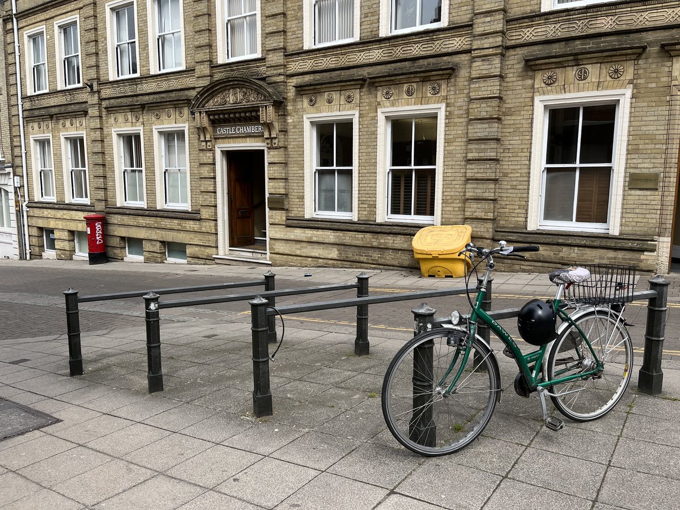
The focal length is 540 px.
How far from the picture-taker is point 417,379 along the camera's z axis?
3.63m

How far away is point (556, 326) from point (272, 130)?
38.1ft

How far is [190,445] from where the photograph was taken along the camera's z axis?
4.04m

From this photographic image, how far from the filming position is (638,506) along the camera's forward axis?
308cm

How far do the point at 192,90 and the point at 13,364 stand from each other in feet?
37.1

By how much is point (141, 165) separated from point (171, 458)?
16276 mm

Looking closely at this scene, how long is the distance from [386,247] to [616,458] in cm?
954

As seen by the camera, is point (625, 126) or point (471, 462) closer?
point (471, 462)

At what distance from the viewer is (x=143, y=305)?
11008 millimetres

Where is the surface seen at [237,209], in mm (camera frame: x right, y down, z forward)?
(-3126, -1386, 16500)

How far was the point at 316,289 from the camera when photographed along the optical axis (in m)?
5.55

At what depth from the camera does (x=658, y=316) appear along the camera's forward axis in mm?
4598

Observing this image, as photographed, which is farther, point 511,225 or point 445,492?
point 511,225

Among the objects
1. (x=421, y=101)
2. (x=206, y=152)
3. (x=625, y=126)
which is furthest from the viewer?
(x=206, y=152)

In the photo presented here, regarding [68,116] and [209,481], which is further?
[68,116]

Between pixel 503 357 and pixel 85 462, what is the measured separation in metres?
4.30

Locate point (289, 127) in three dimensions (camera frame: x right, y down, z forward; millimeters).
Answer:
(-1323, -3370, 14320)

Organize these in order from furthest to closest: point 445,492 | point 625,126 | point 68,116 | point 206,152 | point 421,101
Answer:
point 68,116
point 206,152
point 421,101
point 625,126
point 445,492

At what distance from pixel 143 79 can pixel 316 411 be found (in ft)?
52.2

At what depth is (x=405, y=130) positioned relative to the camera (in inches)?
503

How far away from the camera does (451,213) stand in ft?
39.7

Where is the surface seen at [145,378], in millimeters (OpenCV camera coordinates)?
(-2057, 1309, 5738)

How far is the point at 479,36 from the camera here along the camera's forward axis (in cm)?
1122
